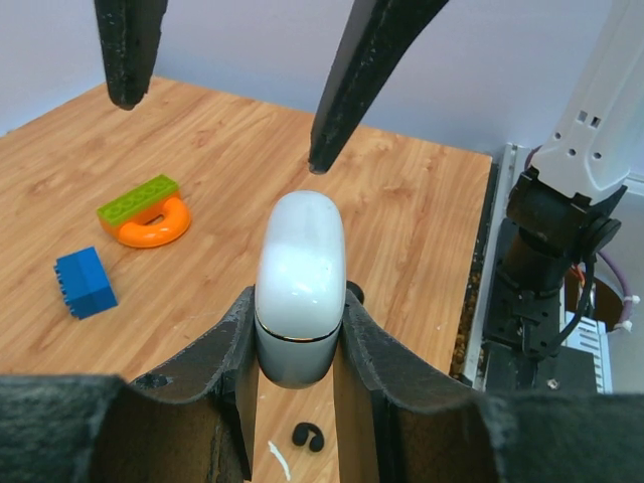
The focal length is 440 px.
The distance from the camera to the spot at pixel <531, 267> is 0.457m.
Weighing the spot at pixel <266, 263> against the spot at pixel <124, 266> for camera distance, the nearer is the spot at pixel <266, 263>.
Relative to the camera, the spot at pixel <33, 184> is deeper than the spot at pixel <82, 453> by 0.535m.
